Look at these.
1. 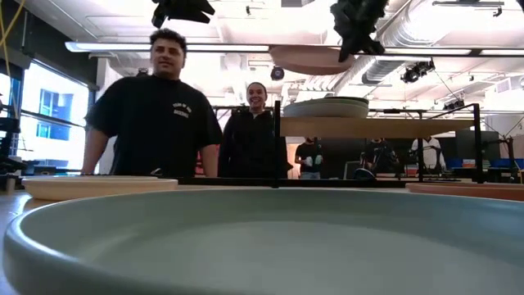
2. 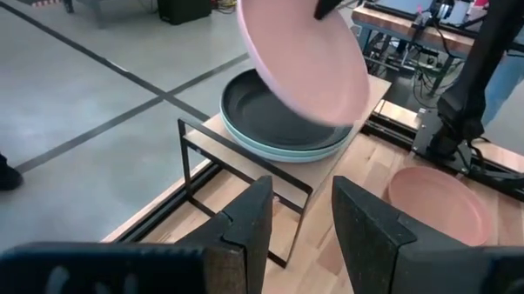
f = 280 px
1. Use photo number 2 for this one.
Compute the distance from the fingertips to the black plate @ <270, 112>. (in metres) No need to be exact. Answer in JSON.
{"value_m": 0.33}
